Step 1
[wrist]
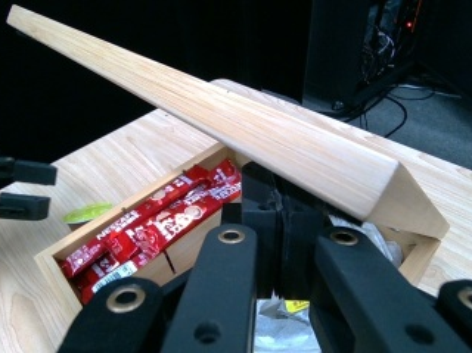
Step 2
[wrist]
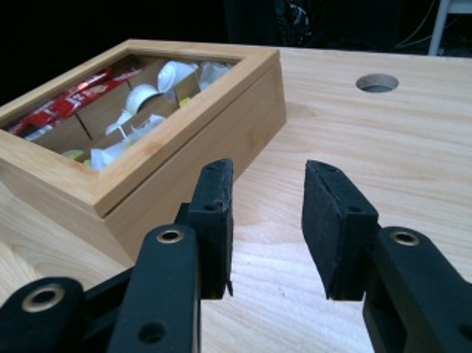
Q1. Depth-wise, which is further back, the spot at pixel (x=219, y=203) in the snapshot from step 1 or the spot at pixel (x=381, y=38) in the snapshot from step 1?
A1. the spot at pixel (x=381, y=38) in the snapshot from step 1

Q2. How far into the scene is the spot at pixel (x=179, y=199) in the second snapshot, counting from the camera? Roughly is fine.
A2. 25 cm

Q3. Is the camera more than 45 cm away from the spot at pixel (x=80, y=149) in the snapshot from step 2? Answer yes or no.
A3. no

